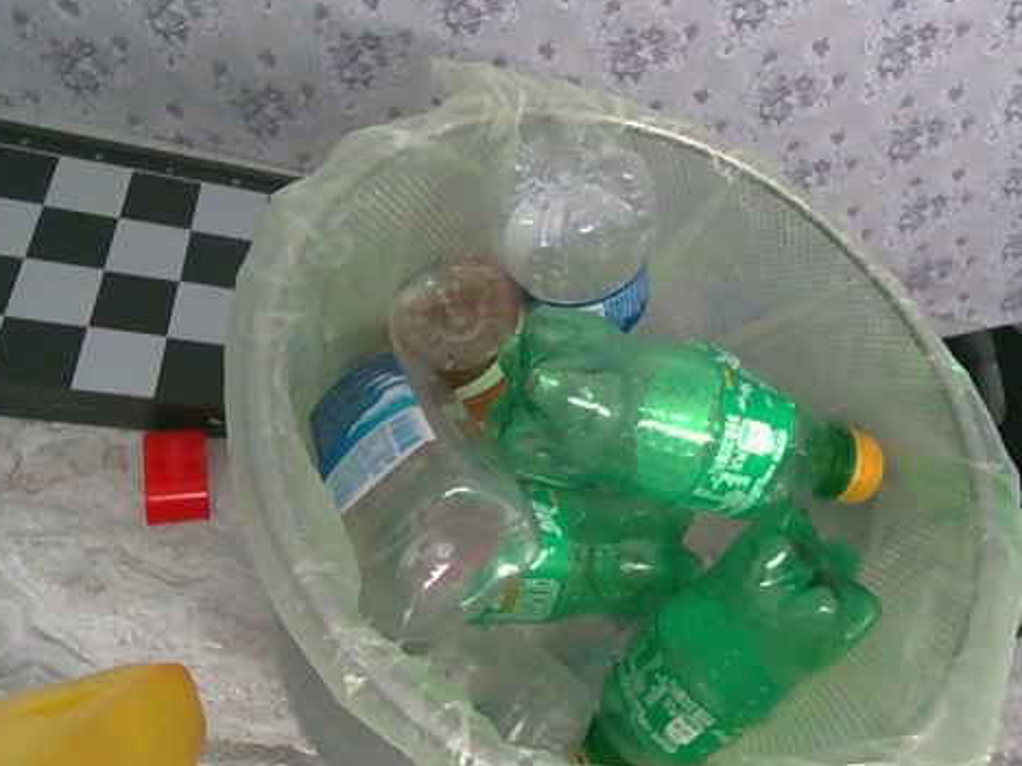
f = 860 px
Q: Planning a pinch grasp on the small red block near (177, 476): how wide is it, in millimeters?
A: 35
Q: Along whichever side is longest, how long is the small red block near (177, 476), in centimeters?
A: 5.1
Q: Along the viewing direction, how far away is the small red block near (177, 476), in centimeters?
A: 47.0
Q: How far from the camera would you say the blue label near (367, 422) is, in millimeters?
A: 280
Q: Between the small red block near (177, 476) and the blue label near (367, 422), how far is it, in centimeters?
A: 25.1
